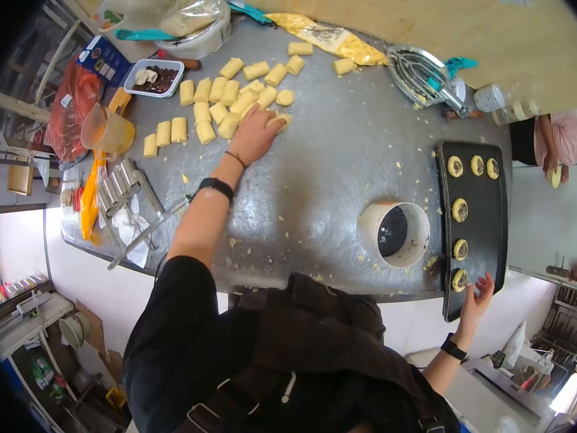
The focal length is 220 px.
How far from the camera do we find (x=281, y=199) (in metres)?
0.529

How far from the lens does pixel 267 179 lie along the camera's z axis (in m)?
0.520

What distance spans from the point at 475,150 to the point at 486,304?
54.0cm

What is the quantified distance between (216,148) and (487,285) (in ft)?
2.390

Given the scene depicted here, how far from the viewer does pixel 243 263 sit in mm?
530

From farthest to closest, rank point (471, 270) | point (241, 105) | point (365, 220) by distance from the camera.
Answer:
point (471, 270) > point (365, 220) > point (241, 105)

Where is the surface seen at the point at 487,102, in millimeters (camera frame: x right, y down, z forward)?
(747, -441, 501)

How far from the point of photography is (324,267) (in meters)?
0.550

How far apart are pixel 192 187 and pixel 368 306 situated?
51.7 cm

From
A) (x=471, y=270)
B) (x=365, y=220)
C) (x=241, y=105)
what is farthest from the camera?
(x=471, y=270)

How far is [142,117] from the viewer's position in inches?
19.11

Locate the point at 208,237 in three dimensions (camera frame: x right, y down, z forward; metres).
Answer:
(-0.142, 0.036, 0.375)

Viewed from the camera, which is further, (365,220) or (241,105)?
(365,220)

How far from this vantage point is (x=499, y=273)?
0.584m

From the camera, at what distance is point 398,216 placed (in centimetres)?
53.3

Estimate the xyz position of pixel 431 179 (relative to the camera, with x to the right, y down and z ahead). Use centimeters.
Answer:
(42.4, -11.0, 55.9)

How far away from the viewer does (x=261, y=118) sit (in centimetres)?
43.3

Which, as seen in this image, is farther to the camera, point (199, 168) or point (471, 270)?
point (471, 270)

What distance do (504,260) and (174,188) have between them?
1.189 metres

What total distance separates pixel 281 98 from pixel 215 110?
0.162 meters

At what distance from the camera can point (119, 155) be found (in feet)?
1.563

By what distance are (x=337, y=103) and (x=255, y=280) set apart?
497mm
